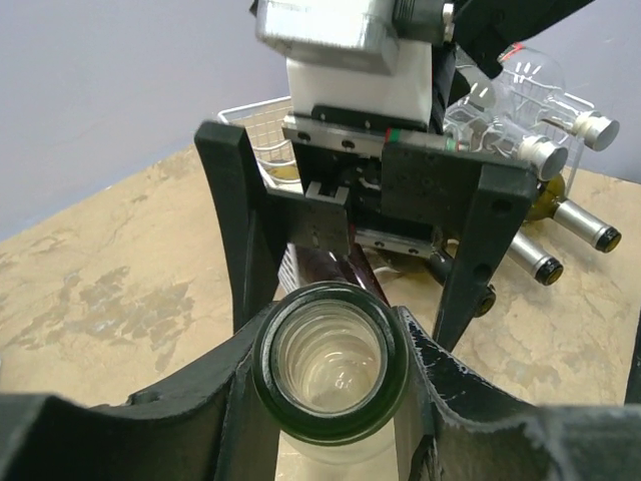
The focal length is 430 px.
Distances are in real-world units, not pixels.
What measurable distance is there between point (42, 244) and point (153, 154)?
22.7 cm

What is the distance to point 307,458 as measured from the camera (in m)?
0.336

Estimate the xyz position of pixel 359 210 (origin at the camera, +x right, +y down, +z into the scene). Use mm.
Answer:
(22, -16, 236)

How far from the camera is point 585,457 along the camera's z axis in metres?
0.029

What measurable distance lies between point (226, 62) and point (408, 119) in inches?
27.75

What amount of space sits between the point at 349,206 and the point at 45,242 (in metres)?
0.512

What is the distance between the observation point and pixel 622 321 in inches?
15.89

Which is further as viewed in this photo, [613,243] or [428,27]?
[613,243]

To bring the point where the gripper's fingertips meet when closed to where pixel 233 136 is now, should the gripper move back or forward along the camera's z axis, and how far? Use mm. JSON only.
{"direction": "forward", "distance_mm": 33}

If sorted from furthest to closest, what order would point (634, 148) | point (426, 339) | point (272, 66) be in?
point (272, 66) → point (634, 148) → point (426, 339)

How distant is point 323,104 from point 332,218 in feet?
0.202

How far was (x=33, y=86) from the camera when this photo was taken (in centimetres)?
57.5

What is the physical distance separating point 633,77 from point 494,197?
0.595 metres

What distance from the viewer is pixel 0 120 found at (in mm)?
561

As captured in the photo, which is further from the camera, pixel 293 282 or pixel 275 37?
pixel 293 282

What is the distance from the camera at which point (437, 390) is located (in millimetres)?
76

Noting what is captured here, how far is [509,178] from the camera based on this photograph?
0.155 metres

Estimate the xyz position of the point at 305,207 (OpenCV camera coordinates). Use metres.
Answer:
(-0.007, -0.016, 0.220)

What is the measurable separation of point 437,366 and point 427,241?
0.154 meters

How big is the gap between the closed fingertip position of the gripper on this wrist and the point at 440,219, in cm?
7.6

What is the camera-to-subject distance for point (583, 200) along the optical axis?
1.841ft

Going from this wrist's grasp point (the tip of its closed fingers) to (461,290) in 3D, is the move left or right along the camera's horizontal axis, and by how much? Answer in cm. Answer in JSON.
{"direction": "right", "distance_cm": 5.4}

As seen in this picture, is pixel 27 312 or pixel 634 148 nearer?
pixel 27 312

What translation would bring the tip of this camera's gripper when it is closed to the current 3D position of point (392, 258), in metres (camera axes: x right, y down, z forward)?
(0.069, -0.007, 0.305)

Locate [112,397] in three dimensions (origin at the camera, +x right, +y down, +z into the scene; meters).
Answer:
(-0.181, 0.138, 0.396)

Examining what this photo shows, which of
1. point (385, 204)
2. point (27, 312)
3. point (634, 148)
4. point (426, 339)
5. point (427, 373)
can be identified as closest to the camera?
point (427, 373)

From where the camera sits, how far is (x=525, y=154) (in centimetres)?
36.5
